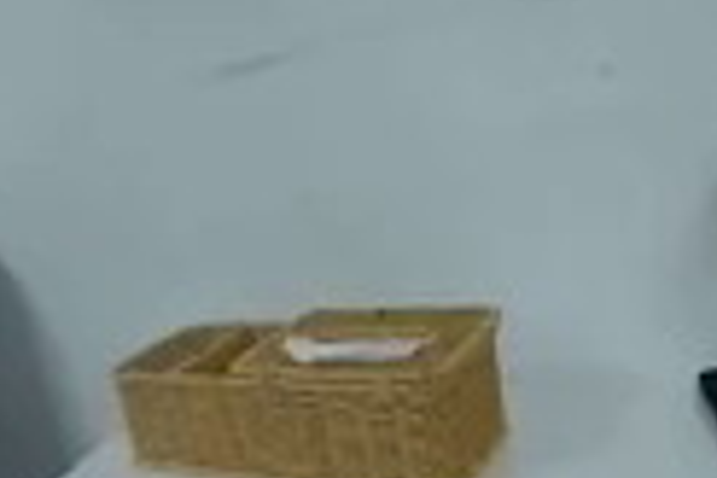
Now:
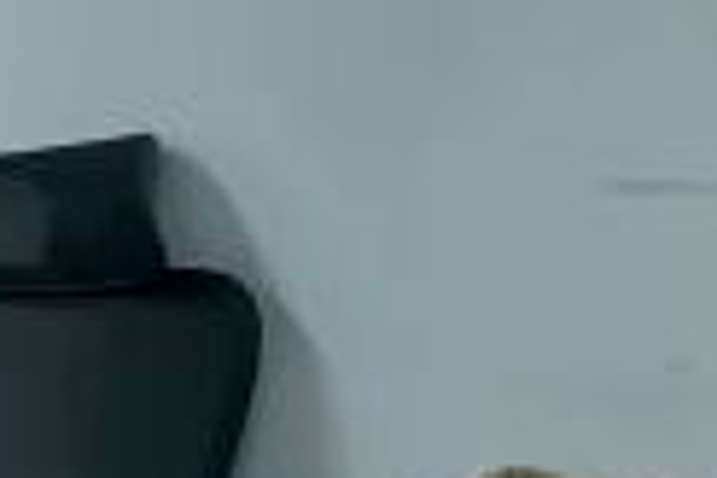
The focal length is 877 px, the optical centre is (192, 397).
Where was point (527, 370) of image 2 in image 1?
[183, 243]
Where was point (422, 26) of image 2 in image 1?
out of view
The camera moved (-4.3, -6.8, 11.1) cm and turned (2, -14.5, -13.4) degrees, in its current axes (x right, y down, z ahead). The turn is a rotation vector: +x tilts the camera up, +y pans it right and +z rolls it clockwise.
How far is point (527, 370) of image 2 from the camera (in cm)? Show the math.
In image 1: (183, 243)
Lens distortion: too large to triangulate
Depth ≈ 68.0 cm
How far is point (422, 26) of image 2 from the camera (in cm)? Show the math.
In image 1: out of view, so can't triangulate
Depth ≈ 67.0 cm
